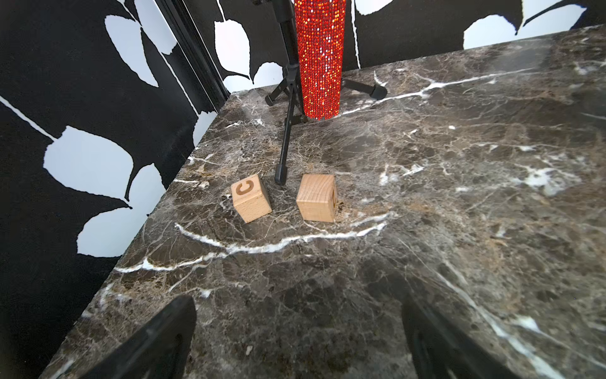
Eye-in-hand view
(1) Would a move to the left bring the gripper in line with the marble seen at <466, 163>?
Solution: No
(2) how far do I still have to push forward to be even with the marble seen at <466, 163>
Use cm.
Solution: 12.2 cm
